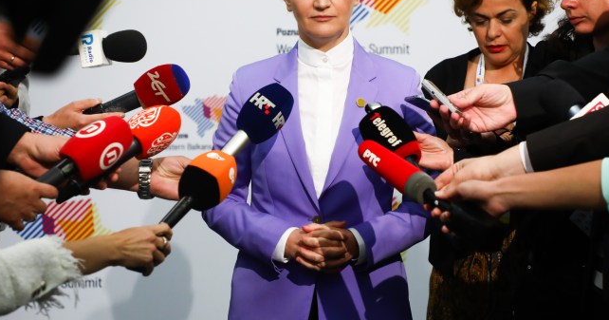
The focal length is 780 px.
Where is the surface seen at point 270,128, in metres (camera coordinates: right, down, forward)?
(-0.08, -0.08, 1.89)

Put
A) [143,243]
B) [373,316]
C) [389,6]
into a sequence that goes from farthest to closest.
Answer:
[389,6] > [373,316] > [143,243]

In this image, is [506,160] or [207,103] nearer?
[506,160]

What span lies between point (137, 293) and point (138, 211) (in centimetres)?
40

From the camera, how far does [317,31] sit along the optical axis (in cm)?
219

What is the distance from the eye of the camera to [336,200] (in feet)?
6.92

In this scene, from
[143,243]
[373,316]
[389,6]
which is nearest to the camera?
[143,243]

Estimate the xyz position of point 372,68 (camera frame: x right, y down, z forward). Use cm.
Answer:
(19, -26, 222)

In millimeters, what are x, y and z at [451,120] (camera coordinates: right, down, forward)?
(360, -98, 1918)

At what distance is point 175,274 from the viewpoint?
3.81 m

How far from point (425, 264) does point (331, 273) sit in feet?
5.69

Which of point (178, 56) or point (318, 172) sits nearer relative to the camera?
point (318, 172)

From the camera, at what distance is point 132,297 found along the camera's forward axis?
3820 mm

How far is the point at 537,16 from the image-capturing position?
2.75 metres

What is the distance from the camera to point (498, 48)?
2.67 meters

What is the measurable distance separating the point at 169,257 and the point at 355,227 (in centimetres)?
189

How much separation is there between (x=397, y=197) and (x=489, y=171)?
190cm

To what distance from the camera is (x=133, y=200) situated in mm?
3786

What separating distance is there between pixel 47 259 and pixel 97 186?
13.3 inches

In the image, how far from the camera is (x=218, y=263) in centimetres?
379

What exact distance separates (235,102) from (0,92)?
74 cm

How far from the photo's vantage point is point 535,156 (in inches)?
61.8

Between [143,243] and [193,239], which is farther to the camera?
[193,239]
